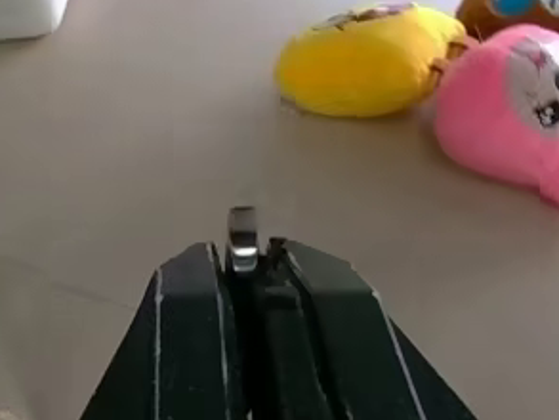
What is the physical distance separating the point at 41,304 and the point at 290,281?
28.2 cm

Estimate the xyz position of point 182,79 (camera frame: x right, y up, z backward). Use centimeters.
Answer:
(-6.4, 8.6, -49.3)

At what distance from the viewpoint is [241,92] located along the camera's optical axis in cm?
48.1

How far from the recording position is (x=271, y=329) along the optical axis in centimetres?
7.4

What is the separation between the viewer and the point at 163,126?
0.453 m

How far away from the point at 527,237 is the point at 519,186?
3.7 cm

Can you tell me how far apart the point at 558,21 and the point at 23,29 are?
340mm

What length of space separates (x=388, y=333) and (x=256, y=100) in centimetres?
40.9

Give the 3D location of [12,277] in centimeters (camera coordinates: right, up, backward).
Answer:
(-12.9, -3.3, -35.2)

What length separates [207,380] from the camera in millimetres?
65

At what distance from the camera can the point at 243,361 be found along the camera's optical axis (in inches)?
3.00

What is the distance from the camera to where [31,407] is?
0.293 meters

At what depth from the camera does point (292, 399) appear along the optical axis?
67 mm

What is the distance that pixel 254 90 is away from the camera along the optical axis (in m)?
0.480

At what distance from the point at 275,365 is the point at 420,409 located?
0.013 metres

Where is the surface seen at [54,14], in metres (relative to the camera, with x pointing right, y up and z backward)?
(-0.164, 0.143, -0.532)

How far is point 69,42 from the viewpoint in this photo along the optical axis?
0.531m
